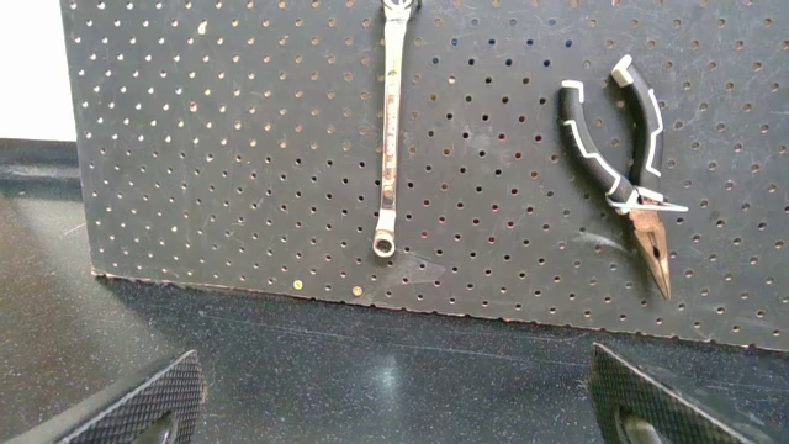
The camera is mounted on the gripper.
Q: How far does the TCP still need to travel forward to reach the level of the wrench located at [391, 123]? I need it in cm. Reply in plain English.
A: The wrench located at [391, 123] lies ahead of the gripper tips, along the gripper axis, by 22.5 centimeters.
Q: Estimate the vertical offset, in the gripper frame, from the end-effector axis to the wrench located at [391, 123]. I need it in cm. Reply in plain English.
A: The vertical component of the wrench located at [391, 123]'s offset from the gripper axis, in the wrist image, is 0.8 centimeters up.
